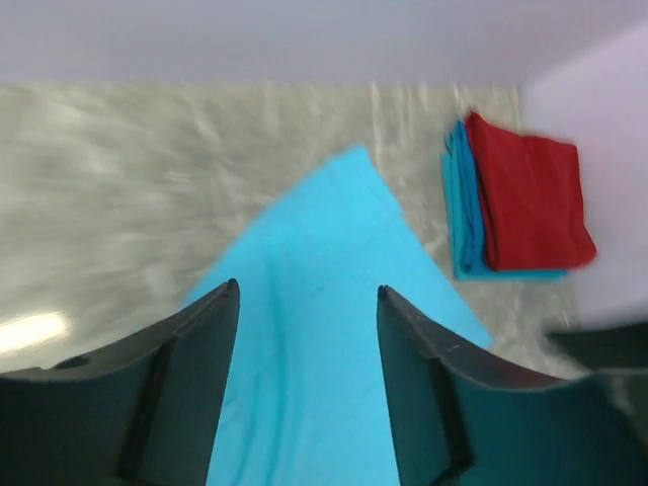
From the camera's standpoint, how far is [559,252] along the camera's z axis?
0.564 meters

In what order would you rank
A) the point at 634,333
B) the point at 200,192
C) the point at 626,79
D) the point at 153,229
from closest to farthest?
the point at 634,333 → the point at 153,229 → the point at 200,192 → the point at 626,79

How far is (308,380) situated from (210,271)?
15.0 centimetres

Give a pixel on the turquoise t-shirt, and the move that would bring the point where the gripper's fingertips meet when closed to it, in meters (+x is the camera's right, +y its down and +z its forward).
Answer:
(324, 334), offset (0.008, 0.078, 0.279)

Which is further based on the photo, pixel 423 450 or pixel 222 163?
pixel 222 163

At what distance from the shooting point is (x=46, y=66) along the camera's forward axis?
324 mm

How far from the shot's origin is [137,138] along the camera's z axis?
14.54 inches

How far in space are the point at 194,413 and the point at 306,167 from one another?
37.8 centimetres

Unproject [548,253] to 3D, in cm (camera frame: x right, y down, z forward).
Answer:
(31.6, 1.1, 55.1)

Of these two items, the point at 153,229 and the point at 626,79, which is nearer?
the point at 153,229

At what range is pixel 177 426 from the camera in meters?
0.090

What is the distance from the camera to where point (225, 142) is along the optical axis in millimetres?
411

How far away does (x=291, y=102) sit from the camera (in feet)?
1.507

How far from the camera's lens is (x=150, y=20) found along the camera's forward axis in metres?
0.307

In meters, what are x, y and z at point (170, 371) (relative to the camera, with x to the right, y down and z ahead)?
(-0.033, 0.027, 0.085)

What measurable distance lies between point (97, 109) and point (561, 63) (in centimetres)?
67.7

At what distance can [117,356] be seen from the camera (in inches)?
3.10

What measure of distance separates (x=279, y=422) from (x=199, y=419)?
0.310 m
